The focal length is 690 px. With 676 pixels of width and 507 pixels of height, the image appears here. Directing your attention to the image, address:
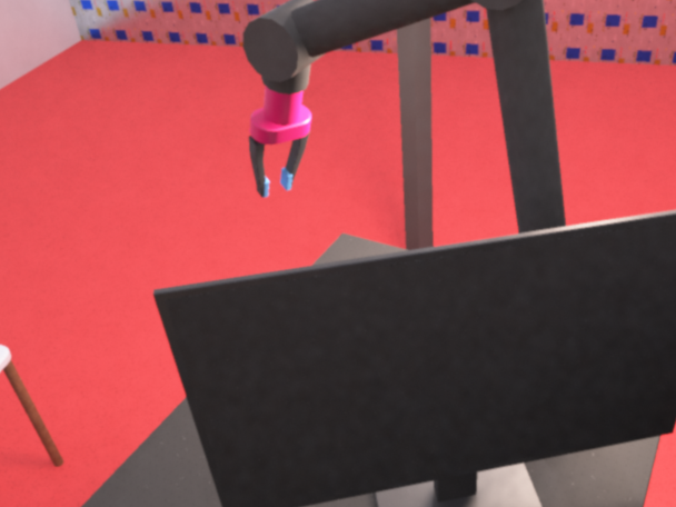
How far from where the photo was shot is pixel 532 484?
949 millimetres

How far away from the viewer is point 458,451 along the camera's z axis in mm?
869

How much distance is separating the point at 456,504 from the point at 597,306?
1.191ft

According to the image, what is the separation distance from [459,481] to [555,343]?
0.27 metres

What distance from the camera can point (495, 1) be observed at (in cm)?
77.4

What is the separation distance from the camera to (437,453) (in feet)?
2.83

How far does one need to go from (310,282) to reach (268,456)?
0.26 m

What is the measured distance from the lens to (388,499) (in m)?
0.96

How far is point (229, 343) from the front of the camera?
71.1 centimetres

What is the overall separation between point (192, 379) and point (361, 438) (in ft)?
0.72

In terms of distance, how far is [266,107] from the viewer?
3.458ft

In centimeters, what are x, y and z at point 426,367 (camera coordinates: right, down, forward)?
(9.9, 12.8, 77.1)

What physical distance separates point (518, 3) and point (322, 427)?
539 mm

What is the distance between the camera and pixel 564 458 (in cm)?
98.8

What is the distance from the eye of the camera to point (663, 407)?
2.875 feet

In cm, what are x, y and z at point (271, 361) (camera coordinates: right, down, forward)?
(-6.9, 11.4, 73.4)

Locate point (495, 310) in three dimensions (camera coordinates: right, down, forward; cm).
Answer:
(16.9, 6.2, 73.4)
